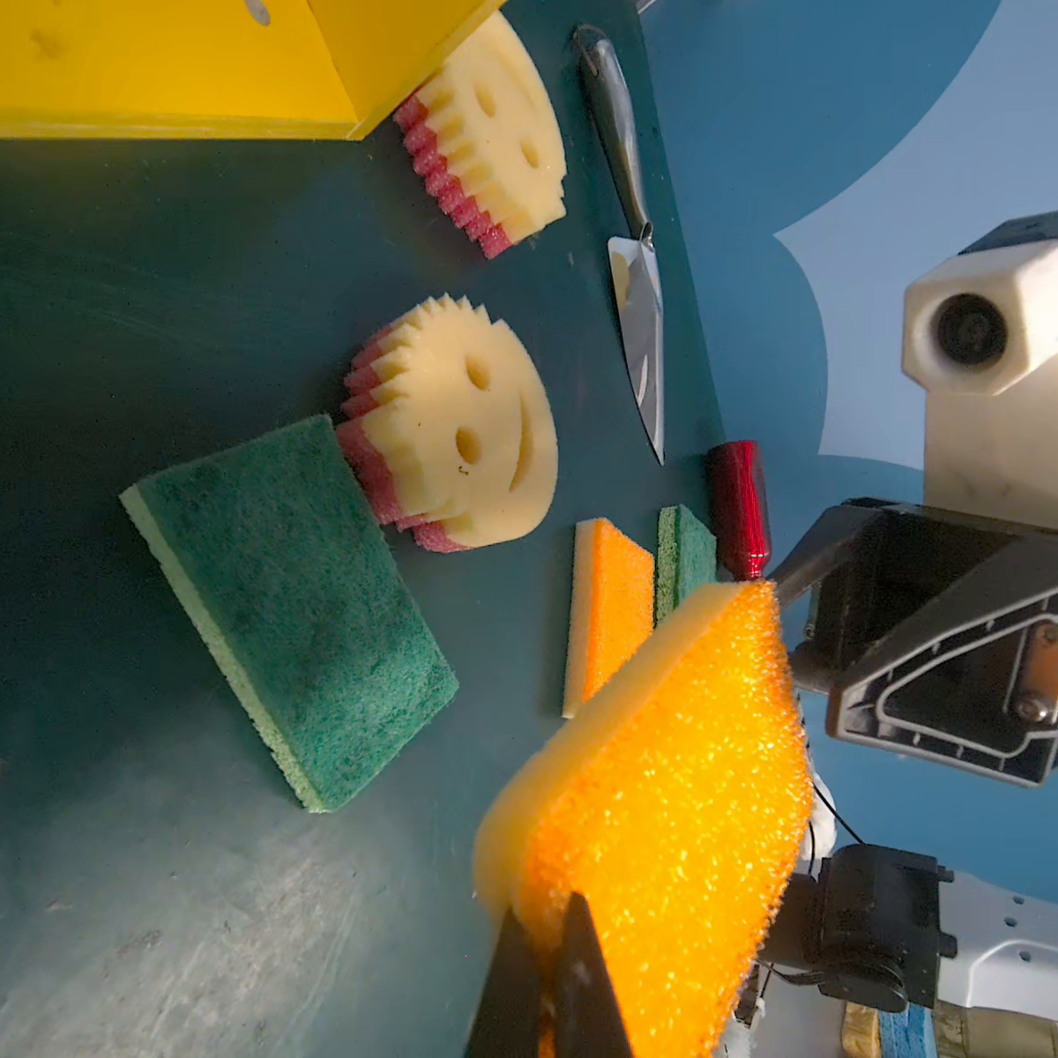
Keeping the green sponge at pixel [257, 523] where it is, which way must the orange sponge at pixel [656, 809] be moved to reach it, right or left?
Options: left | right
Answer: left
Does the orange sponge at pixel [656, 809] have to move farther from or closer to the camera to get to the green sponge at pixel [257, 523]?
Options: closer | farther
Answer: farther
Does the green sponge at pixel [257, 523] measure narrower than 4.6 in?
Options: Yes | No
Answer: Yes
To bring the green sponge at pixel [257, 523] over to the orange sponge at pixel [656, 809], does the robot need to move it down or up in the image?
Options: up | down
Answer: down
